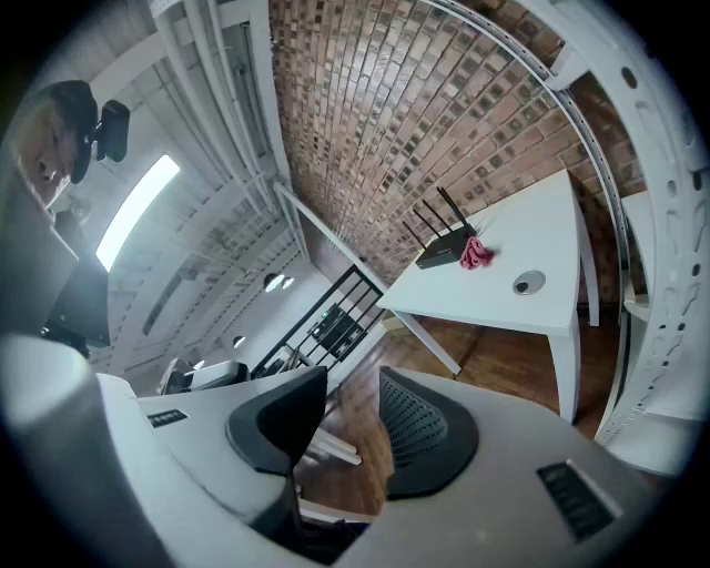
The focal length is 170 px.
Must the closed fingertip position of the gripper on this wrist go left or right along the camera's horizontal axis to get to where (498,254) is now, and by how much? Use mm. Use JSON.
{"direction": "right", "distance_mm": 391}

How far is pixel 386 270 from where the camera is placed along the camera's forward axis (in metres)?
2.077

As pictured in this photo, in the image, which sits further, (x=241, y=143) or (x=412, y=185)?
(x=241, y=143)

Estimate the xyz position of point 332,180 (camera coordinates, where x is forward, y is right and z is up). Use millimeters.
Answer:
(1383, -211, 947)

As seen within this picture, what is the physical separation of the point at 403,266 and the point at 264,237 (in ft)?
10.966

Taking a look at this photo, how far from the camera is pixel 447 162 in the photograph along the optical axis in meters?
0.606

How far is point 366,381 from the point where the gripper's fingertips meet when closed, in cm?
194.4

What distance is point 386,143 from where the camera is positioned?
742 mm

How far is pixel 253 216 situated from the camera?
259.4cm

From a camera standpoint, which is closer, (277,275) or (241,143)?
(241,143)

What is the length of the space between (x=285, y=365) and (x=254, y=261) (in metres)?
2.889

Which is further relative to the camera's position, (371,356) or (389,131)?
(371,356)

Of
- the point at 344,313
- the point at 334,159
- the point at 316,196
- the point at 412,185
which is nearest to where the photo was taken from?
the point at 412,185

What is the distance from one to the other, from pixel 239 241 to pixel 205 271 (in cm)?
87.8

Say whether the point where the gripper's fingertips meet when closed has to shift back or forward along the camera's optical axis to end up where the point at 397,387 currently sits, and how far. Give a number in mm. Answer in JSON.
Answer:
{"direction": "back", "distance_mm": 26}

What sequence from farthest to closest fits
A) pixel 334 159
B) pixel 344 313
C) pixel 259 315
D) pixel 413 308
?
1. pixel 259 315
2. pixel 344 313
3. pixel 334 159
4. pixel 413 308

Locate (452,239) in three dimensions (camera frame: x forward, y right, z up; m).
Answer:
(0.593, 0.380, 0.175)

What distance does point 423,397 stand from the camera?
64mm

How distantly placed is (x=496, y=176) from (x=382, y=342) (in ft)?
6.863

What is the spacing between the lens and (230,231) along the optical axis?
2513 mm

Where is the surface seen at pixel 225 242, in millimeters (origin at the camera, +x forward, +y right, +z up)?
(2510, -2313, 738)

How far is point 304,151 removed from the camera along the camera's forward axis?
127.1 cm

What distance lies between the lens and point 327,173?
1.338 m

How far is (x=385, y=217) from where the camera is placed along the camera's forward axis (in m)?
1.294

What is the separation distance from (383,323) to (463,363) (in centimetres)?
101.7

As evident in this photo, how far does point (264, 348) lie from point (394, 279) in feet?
16.108

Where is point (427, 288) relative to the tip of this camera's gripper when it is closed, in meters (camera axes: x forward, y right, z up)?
(0.465, 0.266, 0.034)
